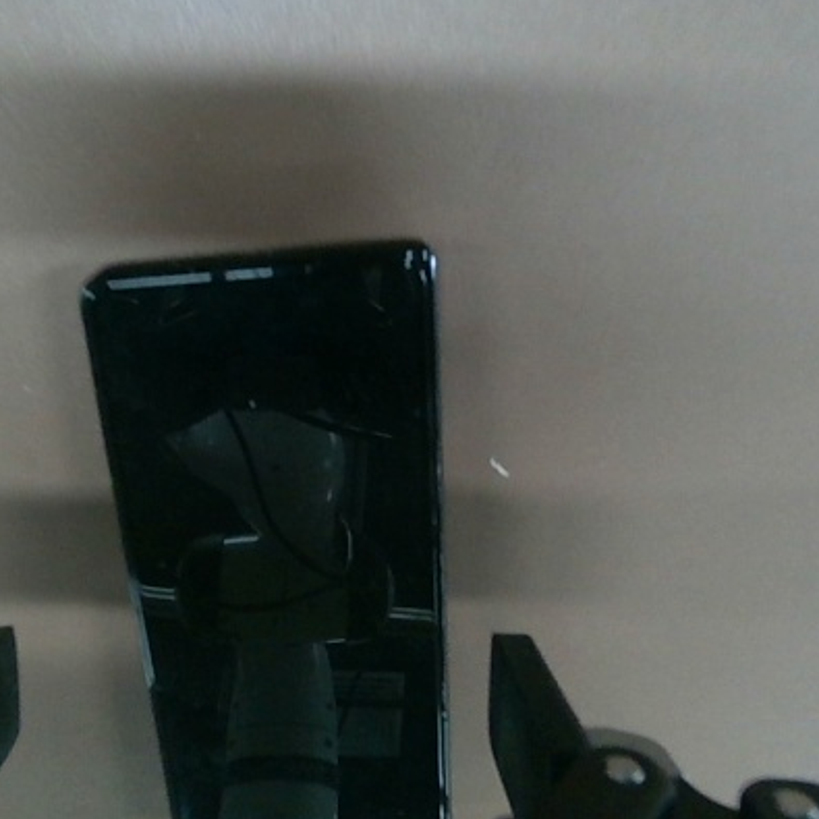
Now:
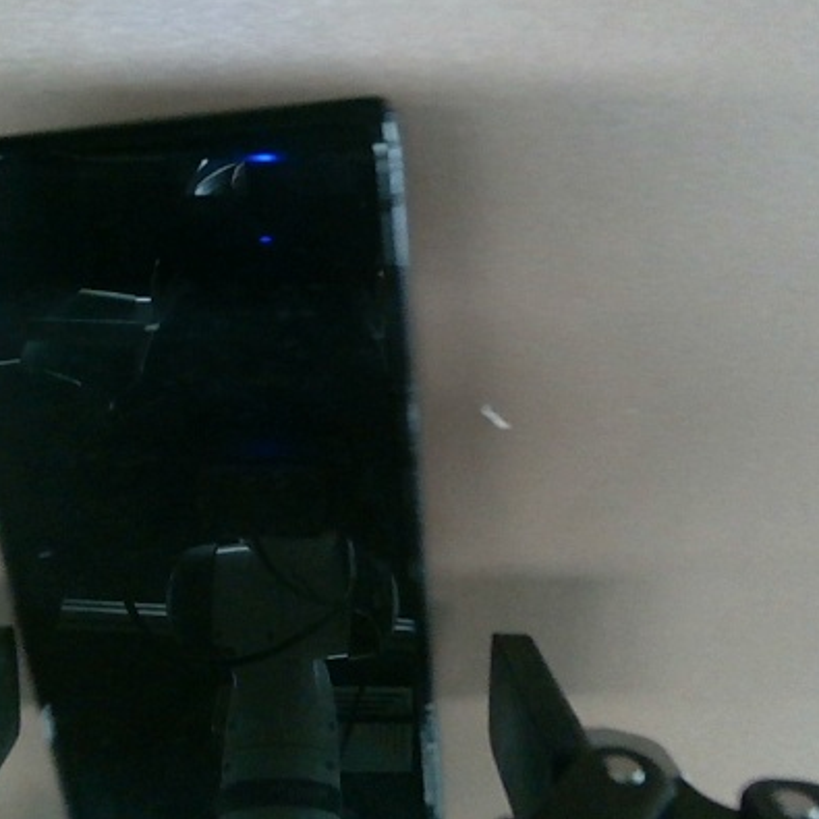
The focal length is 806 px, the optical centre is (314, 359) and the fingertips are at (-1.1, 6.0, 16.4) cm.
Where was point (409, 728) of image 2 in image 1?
[400, 714]
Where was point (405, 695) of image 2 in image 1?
[398, 681]
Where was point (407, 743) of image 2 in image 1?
[397, 728]
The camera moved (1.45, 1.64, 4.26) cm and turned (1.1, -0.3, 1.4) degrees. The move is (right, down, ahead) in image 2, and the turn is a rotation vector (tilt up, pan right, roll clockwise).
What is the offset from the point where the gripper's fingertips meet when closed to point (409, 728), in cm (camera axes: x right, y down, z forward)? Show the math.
Match in image 1: (400, 714)
Lens distortion: small
With the camera's turn undone = (400, 714) rotated by (-1.1, 0.3, -1.4) degrees = (414, 731)
Parallax in x = 414 - 409 = 5 px, too small to triangulate
Depth ≈ 14.7 cm
Right of the camera = (x - centre x) * depth / focal length = (409 - 314) * 14.7 / 806 = 1.7 cm
Down from the camera = (y - centre y) * depth / focal length = (728 - 359) * 14.7 / 806 = 6.7 cm
From the fingertips = (right, down, depth) - fingertips = (1.7, 6.7, 14.7) - (-1.1, 6.0, 16.4) = (2.8, 0.7, -1.7) cm
Would the fingertips close on that exact spot? maybe
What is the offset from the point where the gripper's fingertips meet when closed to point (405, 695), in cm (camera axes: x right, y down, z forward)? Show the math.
Match in image 1: (398, 681)
Lens distortion: small
With the camera's turn undone = (398, 681) rotated by (-1.1, 0.3, -1.4) degrees = (411, 697)
Parallax in x = 411 - 405 = 6 px, too small to triangulate
Depth ≈ 14.4 cm
Right of the camera = (x - centre x) * depth / focal length = (405 - 314) * 14.4 / 806 = 1.6 cm
Down from the camera = (y - centre y) * depth / focal length = (695 - 359) * 14.4 / 806 = 6.0 cm
From the fingertips = (right, down, depth) - fingertips = (1.6, 6.0, 14.4) - (-1.1, 6.0, 16.4) = (2.7, 0.0, -2.0) cm
Would the fingertips close on that exact spot? maybe
